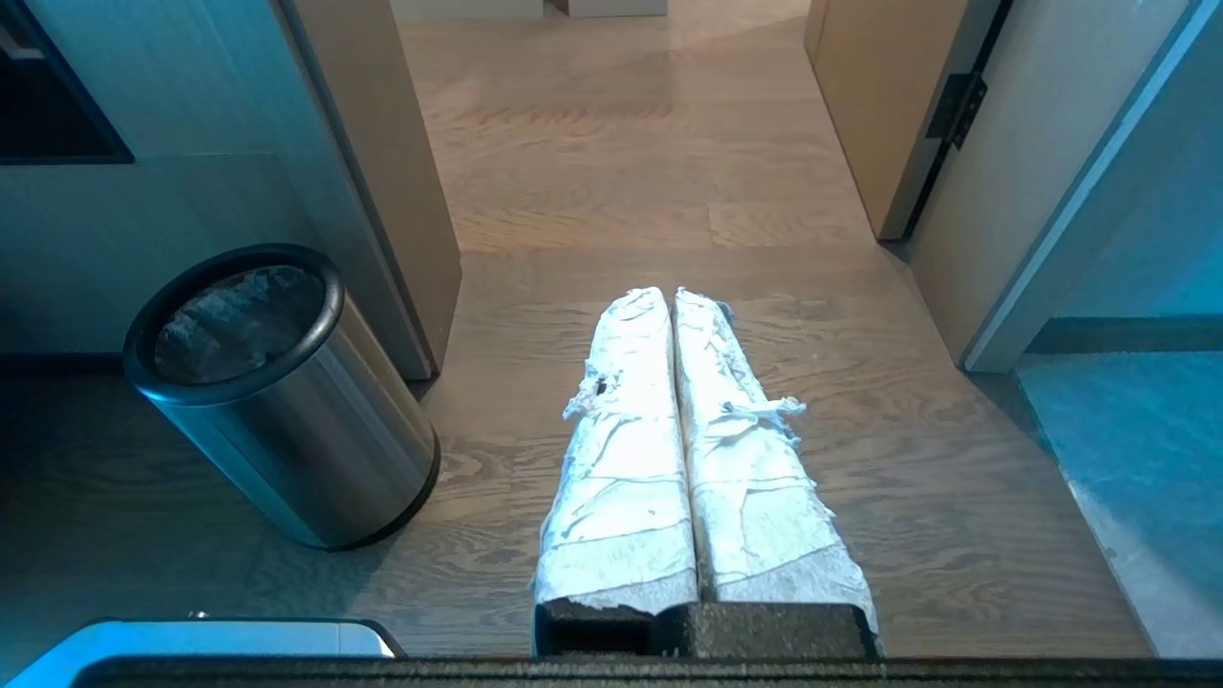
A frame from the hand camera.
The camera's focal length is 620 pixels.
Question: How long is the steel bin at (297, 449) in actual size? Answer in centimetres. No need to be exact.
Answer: Around 39 centimetres long.

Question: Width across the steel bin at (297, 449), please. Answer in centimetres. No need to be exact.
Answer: It measures about 21 centimetres.

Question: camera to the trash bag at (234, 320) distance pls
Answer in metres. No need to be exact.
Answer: 0.69 metres or so.

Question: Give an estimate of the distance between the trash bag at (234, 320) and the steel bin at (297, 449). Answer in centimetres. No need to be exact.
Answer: Estimated: 18 centimetres.

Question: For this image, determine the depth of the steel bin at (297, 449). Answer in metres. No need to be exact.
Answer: Estimated at 0.63 metres.

